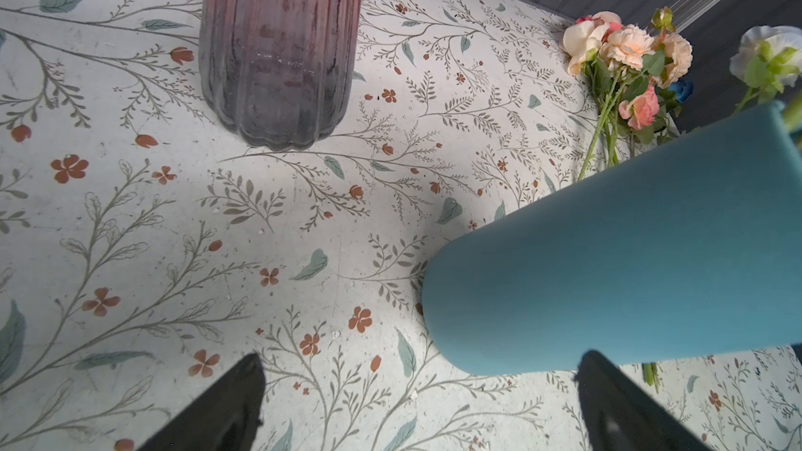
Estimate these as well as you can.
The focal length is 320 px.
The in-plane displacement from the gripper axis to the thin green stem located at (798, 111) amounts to 11.9 centimetres right and 6.3 centimetres up.
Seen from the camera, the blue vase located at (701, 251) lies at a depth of 10.1 centimetres.
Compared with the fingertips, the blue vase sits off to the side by 8.9 centimetres right.
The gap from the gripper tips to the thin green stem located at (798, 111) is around 14.0 centimetres.
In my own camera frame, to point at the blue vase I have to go up.
